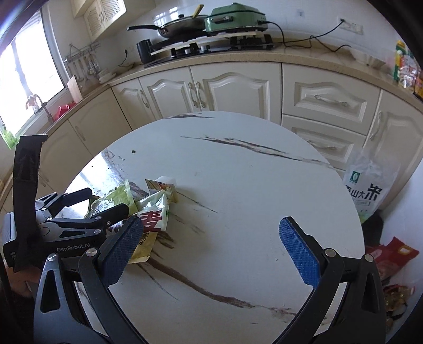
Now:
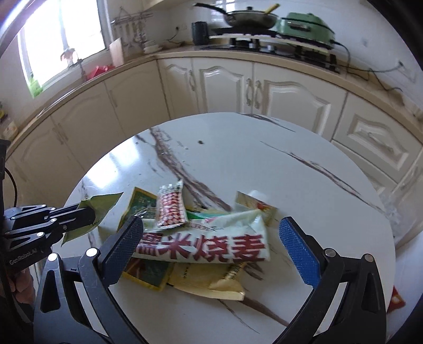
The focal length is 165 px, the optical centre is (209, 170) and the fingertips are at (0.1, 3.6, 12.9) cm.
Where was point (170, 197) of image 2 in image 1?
[109, 197]
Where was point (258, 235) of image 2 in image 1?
[160, 210]
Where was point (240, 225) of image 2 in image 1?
[149, 205]
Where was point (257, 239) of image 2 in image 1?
[158, 213]
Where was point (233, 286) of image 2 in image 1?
[144, 252]
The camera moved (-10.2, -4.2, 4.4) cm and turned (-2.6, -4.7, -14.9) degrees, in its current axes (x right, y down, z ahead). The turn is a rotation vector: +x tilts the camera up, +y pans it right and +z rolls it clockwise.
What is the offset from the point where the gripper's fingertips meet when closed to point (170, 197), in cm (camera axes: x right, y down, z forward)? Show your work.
Match in image 1: (109, 197)
Lens distortion: too large to triangulate
Estimated depth ≈ 20.2 cm
Right of the camera = (x - centre x) × depth / focal length = (170 - 209) × 20.2 / 165 = -4.8 cm
Down from the camera = (y - centre y) × depth / focal length = (197 - 170) × 20.2 / 165 = 3.3 cm
From the fingertips = (right, down, depth) - fingertips = (-4.8, 3.3, 20.2) - (0.1, 3.6, 12.9) = (-4.9, -0.3, 7.3) cm
If I closed now, would that point be between the fingertips? no
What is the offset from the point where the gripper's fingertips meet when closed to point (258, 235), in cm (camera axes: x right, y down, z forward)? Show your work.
Match in image 1: (160, 210)
Lens distortion: too large to triangulate
Estimated depth ≈ 14.4 cm
Right of the camera ≈ 4.7 cm
Down from the camera ≈ 6.2 cm
From the fingertips = (right, down, depth) - fingertips = (4.7, 6.2, 14.4) - (0.1, 3.6, 12.9) = (4.6, 2.6, 1.5) cm
If I closed now, would that point be between the fingertips? no
